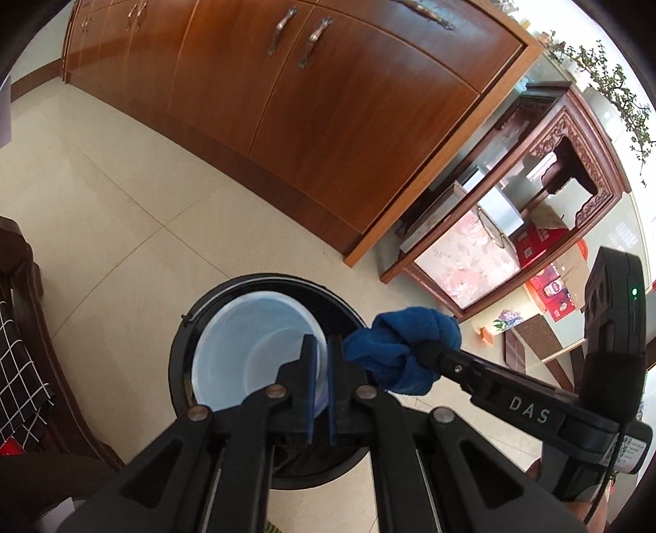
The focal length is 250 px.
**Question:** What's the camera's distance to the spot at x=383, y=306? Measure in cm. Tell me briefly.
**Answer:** 69.6 centimeters, roughly.

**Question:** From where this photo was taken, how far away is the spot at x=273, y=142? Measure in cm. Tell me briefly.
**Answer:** Around 55.7 centimeters.

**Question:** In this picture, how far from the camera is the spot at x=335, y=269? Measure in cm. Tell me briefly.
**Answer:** Looks like 69.0 centimeters.

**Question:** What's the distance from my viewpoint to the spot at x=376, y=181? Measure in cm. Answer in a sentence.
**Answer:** The depth is 52.7 centimeters.

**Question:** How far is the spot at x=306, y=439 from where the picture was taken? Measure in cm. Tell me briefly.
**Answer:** About 6.4 centimeters from the camera.

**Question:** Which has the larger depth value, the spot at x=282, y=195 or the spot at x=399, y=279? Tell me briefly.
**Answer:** Looks like the spot at x=399, y=279.

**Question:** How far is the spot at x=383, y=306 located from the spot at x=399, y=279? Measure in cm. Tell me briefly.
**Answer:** Somewhere around 15.2 centimeters.

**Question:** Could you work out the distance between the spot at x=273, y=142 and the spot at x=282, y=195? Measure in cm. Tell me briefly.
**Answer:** roughly 15.7 centimeters

